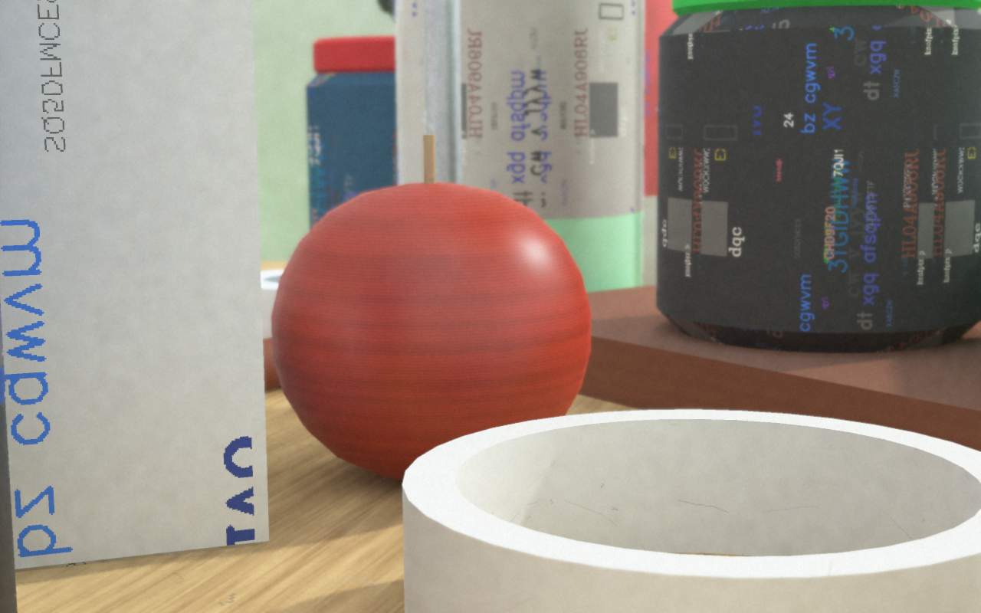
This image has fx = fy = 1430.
(1) Please tell me the depth of point <559, 254> as seen from the camera.
(A) 86.2in (B) 43.9in (C) 11.4in (D) 22.4in
Solution: C
(2) In this picture, how far from the camera is point <223, 336>?
(A) 9.8in (B) 19.0in
Solution: A
(3) From the camera's viewpoint, is point <976, 445> closer in than point <943, 358>?
(A) No (B) Yes
Solution: B
(4) Which one is closer up, point <808, 198> or point <420, 525>?
(A) point <808, 198> (B) point <420, 525>
Solution: B
(5) Tell me the distance from the viewpoint to point <372, 466>.
(A) 47.8in (B) 11.3in (C) 5.5in (D) 23.2in
Solution: B
(6) How far from point <420, 525> is point <223, 336>?
(A) 2.8in (B) 0.5in (C) 0.9in (D) 1.6in
Solution: A
